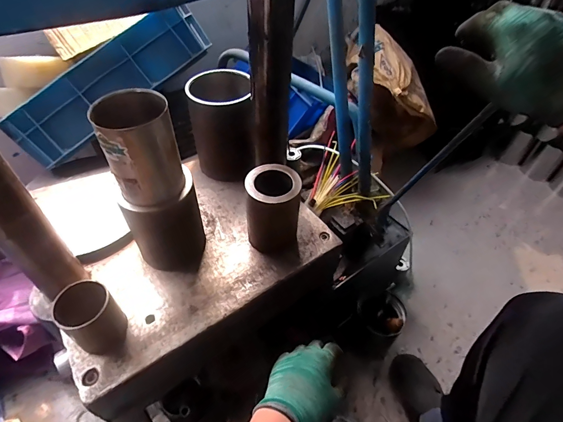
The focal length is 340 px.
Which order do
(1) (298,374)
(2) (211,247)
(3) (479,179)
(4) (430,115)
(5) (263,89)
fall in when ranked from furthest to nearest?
(3) (479,179)
(4) (430,115)
(2) (211,247)
(5) (263,89)
(1) (298,374)

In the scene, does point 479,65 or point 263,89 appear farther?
point 263,89

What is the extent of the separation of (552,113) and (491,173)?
4.068 ft

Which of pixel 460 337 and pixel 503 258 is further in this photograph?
pixel 503 258

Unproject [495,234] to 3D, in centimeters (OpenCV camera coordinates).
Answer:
(74.3, 8.0, 121.4)

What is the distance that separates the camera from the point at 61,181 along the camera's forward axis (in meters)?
0.68

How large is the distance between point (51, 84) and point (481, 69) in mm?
694

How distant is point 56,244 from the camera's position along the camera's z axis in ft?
1.55

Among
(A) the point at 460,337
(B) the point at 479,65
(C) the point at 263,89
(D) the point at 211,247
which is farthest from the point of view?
(A) the point at 460,337

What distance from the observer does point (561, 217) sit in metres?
1.25

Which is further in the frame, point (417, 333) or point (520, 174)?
point (520, 174)

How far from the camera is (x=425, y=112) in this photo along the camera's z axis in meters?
1.06

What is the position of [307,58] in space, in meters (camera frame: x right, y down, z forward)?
(0.094, -0.562, 1.254)

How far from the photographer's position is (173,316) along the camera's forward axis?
51.9cm

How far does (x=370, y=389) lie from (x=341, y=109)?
672 mm

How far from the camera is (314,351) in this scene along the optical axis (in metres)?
0.49

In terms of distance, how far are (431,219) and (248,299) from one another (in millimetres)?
911

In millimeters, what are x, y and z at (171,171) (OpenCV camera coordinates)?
(-155, -56, 474)

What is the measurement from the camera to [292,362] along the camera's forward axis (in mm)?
486

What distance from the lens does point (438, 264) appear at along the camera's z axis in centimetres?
109.7

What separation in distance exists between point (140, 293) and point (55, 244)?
14.6 centimetres

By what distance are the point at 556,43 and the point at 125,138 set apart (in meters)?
0.46

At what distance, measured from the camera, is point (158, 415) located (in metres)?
0.79
